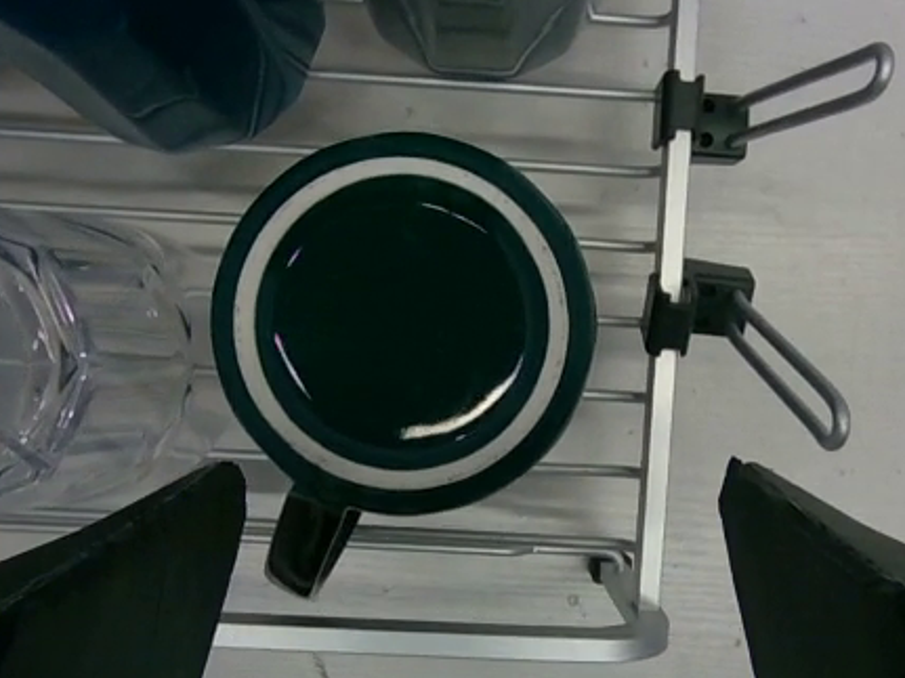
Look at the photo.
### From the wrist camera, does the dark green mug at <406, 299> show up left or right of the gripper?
Looks like left.

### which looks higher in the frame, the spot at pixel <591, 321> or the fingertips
In the frame, the spot at pixel <591, 321> appears higher than the fingertips.

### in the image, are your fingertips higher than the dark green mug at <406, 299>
No.

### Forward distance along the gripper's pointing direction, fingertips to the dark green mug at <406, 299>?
47 millimeters more.

